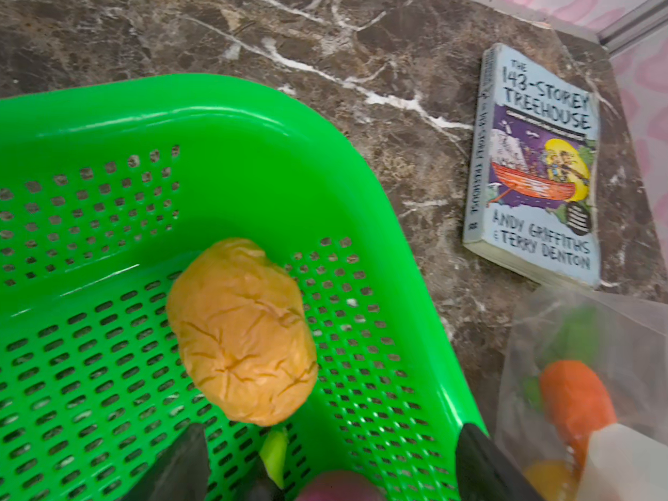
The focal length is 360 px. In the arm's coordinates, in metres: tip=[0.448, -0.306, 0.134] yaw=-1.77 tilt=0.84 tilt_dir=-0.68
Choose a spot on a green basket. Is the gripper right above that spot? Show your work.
Green basket: pixel (24, 218)
Going straight down, the gripper lands at: (249, 405)
Error right in the image ≈ -0.085 m
Error up in the image ≈ 0.063 m
Image right, in the arm's axes = (cos(yaw), sin(yaw)) = (cos(-1.77), sin(-1.77)) = (-0.198, -0.980)
Image up, in the arm's axes = (-sin(yaw), cos(yaw)) = (0.980, -0.198)
Move = error right × image right + error up × image up = -0.085 × (-0.198, -0.980) + 0.063 × (0.980, -0.198) = (0.079, 0.071) m
New position = tip + move = (0.448, -0.306) + (0.079, 0.071) = (0.527, -0.235) m
Distance to move = √(0.079² + 0.071²) = 0.106 m
Lined up (within 0.02 m)? 0.106 ≥ 0.02, so no
